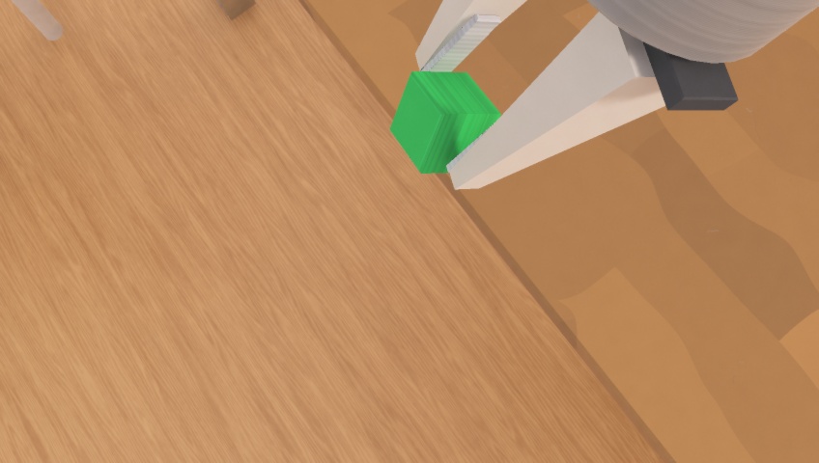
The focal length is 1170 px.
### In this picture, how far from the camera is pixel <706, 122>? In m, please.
0.65 m

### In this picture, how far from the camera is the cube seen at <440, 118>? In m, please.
0.34 m

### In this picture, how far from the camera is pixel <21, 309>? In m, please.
1.56 m

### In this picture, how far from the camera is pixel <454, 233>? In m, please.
1.49 m

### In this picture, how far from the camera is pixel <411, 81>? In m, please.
0.36 m

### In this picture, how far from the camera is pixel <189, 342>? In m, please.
1.50 m

